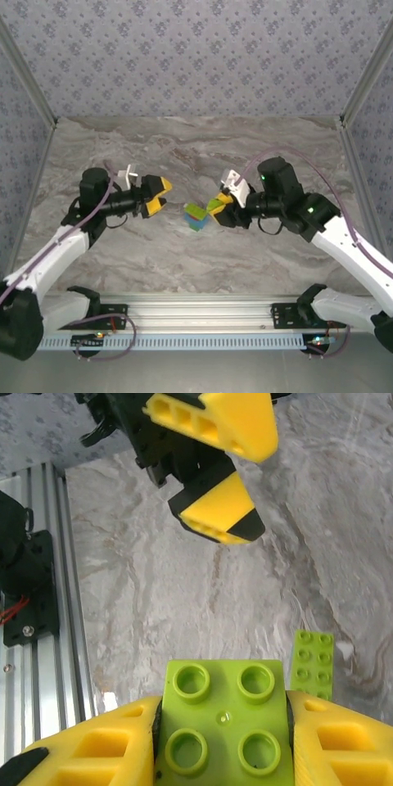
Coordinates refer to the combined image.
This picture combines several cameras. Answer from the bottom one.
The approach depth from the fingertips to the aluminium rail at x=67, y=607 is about 12.7 in.
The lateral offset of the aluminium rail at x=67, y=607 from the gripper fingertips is 8.3 in to the left.
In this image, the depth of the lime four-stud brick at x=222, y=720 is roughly 3.2 in.
